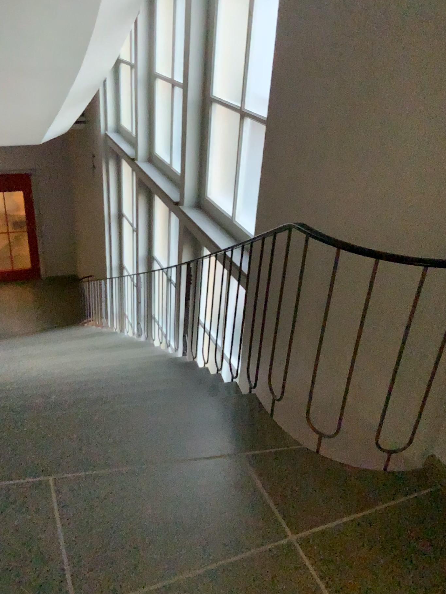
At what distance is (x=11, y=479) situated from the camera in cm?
194

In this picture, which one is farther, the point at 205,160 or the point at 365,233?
the point at 205,160

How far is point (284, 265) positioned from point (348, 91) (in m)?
0.83

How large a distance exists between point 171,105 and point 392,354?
340cm

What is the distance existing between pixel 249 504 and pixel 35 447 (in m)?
0.87

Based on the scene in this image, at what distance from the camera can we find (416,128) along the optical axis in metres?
1.97

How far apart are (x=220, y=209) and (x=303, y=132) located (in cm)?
206

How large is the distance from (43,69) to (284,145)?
10.2ft

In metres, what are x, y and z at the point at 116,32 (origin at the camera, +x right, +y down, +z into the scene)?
(-0.92, -2.31, 4.54)

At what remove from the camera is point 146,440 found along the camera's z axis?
2.17 meters

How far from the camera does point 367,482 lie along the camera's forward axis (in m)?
2.06

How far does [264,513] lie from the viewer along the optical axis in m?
1.88

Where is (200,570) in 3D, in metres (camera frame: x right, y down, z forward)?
(-0.07, 0.86, 1.68)

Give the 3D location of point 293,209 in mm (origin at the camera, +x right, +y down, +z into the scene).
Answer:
(391, -484, 2885)

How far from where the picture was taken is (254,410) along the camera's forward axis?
2.44m

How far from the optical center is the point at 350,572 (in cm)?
171

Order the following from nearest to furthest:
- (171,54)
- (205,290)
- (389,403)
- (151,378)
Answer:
(389,403) < (151,378) < (205,290) < (171,54)

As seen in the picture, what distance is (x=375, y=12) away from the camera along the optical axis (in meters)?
2.10

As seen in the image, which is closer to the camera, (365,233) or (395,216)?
(395,216)

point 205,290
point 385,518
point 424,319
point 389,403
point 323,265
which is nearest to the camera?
point 385,518

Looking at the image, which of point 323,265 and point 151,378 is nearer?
point 323,265

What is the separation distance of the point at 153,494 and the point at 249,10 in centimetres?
352

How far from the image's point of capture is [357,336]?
247 centimetres
